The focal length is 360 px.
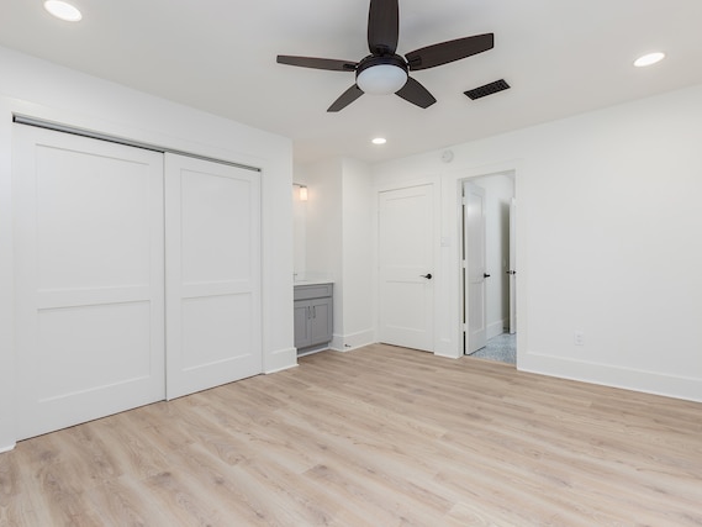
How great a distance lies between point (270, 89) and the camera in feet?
9.43

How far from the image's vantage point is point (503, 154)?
3975 mm

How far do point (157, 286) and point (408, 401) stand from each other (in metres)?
2.34

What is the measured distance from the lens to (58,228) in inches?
99.9

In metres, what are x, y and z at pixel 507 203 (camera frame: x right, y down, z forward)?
(2.61, -1.01, 6.06)

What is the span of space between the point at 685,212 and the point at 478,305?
2281 millimetres

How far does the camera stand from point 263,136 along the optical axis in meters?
3.77

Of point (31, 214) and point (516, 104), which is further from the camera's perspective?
point (516, 104)

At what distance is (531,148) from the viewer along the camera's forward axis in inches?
150

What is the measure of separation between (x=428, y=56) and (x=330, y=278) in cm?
324

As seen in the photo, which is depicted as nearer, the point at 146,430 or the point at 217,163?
the point at 146,430

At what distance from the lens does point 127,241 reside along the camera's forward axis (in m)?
2.87

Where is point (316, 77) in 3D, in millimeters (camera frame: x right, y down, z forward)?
(-257, -1377, 2669)

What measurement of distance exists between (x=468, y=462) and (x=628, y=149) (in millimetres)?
3057

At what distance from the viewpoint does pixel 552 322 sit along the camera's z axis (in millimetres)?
3702

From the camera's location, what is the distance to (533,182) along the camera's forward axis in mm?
3800

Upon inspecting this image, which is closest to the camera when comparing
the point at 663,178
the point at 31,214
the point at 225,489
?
the point at 225,489

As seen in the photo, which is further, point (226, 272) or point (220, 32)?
point (226, 272)

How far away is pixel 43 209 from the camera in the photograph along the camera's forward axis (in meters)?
2.48

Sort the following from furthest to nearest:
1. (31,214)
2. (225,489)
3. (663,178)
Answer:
1. (663,178)
2. (31,214)
3. (225,489)

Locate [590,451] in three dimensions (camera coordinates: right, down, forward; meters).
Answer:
(1.48, 1.16, 2.26)

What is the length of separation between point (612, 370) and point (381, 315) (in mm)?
2659

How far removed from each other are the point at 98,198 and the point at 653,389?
4.83 m
